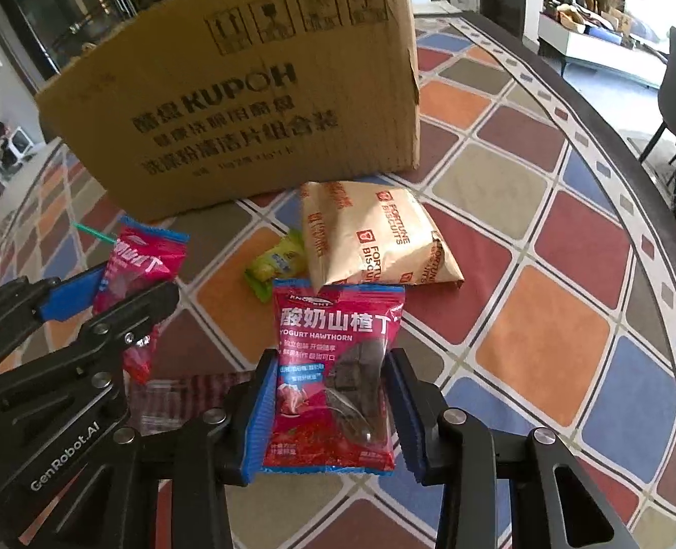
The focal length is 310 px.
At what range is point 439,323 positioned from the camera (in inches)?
5.93

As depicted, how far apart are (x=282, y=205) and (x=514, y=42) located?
0.401m

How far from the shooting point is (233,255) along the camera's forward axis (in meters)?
0.195

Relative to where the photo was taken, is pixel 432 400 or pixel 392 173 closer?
pixel 432 400

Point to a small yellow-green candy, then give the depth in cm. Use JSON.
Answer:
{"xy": [277, 265], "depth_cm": 16.7}

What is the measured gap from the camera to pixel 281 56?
0.121 meters

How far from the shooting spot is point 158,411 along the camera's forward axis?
145 mm

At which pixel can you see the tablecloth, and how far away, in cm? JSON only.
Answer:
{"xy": [542, 344], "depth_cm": 13.3}

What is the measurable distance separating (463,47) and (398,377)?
1.309ft

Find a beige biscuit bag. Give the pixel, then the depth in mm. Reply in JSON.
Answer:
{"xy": [370, 239], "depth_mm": 128}

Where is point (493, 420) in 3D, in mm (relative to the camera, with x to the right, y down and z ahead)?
(73, 68, 122)

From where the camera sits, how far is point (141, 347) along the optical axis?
125 millimetres

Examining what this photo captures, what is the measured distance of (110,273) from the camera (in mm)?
120

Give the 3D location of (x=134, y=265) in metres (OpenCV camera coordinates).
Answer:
(-0.091, -0.004, 0.120)

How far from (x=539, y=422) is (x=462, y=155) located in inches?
7.00

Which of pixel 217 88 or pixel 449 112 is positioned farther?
pixel 449 112

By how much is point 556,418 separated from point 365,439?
0.098m

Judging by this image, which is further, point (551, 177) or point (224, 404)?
point (551, 177)

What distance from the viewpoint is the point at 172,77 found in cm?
12.1

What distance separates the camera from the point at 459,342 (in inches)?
5.66
